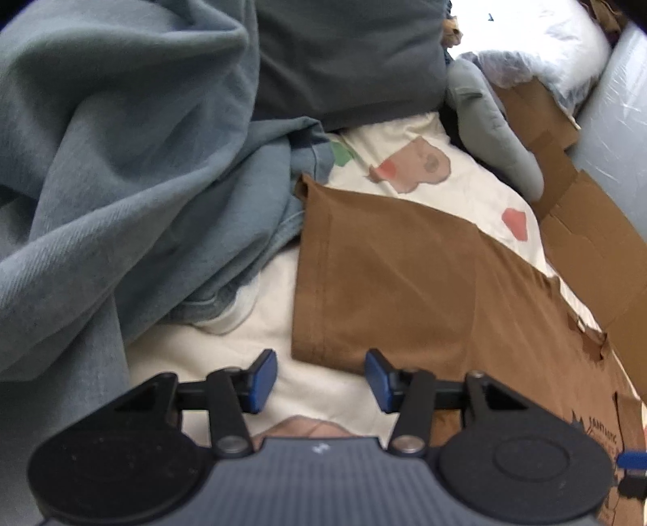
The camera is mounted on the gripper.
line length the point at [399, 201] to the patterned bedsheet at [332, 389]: 0.201 metres.
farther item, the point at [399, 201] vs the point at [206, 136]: The point at [399, 201].
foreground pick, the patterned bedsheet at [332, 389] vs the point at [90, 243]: The point at [90, 243].
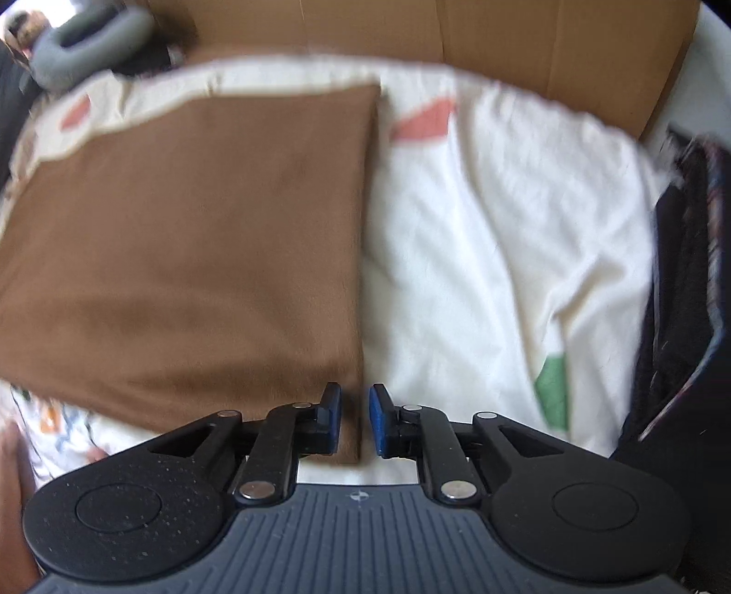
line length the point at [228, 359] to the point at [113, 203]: 0.229 metres.
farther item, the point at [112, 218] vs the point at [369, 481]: The point at [112, 218].
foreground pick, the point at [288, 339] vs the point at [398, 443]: The point at [398, 443].
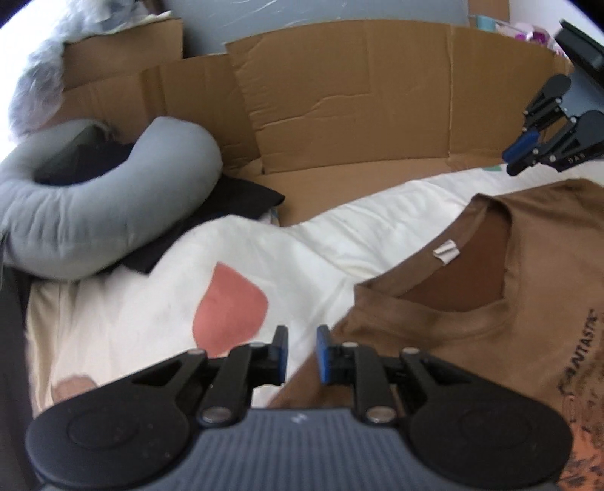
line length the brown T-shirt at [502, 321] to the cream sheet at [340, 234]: 0.167 metres.
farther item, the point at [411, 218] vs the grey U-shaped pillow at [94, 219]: The point at [411, 218].
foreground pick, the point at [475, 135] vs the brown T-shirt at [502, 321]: The brown T-shirt at [502, 321].
